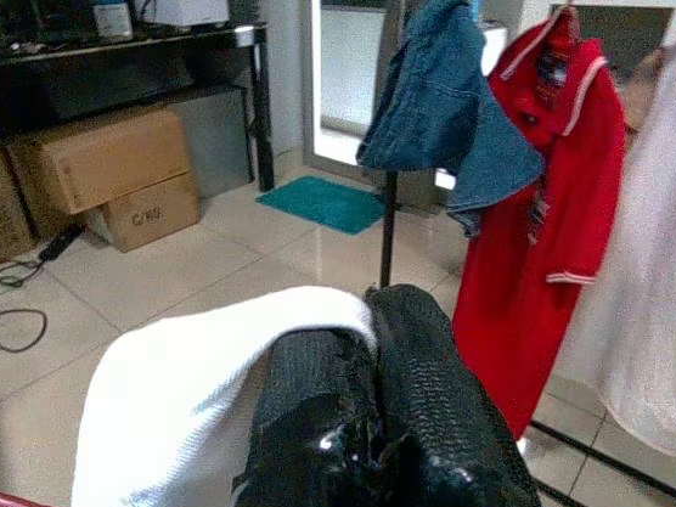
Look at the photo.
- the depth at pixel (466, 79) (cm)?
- 69.5 cm
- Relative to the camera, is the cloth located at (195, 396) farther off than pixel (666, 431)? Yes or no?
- no
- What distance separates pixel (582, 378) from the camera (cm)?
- 87.0 cm
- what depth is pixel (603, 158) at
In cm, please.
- 58.3 cm
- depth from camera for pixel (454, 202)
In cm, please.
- 70.4 cm
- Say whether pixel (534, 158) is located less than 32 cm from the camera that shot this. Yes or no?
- no
